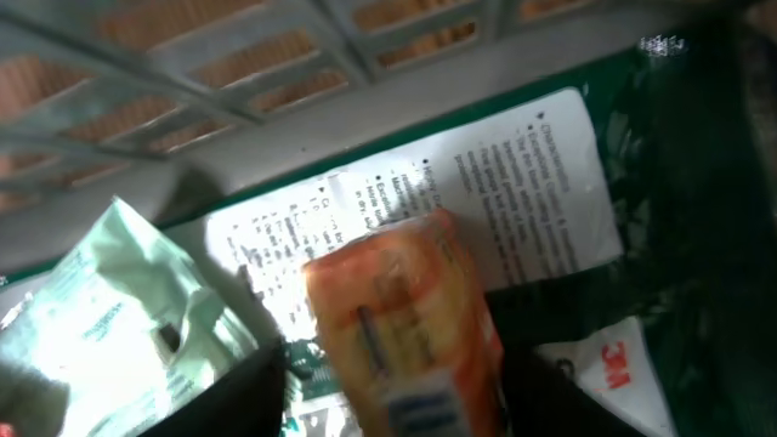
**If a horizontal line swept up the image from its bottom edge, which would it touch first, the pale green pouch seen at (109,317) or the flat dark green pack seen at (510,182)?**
the pale green pouch

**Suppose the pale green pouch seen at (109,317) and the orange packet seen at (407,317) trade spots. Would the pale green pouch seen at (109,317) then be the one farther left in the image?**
no

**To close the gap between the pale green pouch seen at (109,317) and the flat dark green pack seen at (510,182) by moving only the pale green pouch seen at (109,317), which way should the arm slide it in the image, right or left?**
right

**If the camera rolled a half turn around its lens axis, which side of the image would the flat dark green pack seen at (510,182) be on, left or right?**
left

